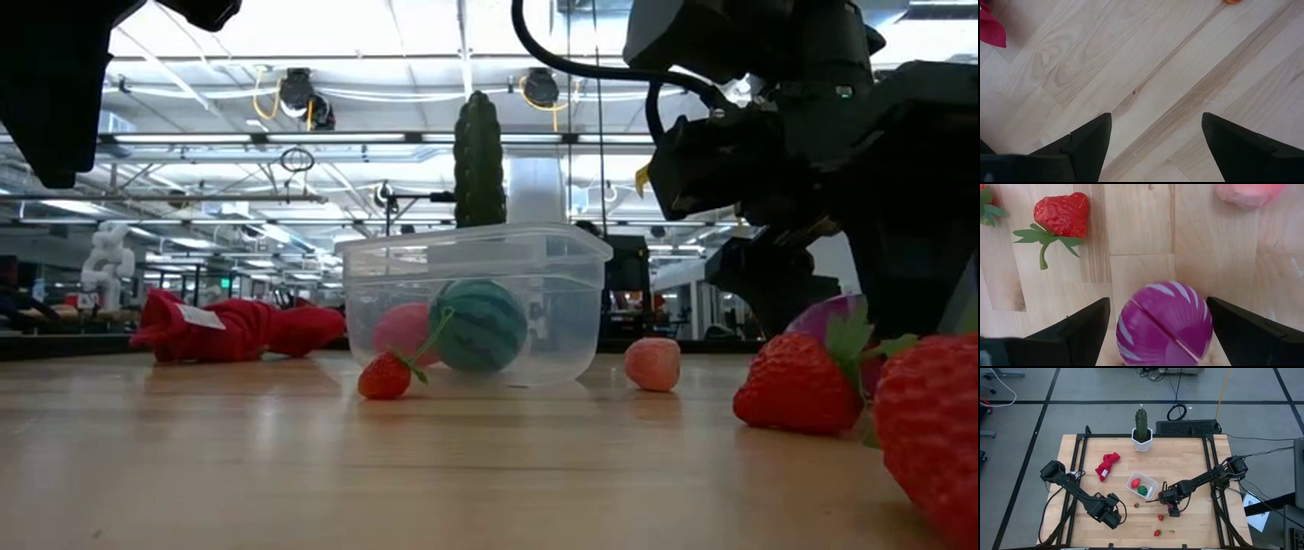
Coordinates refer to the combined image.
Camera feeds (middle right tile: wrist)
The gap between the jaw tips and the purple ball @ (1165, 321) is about 3.2 cm.
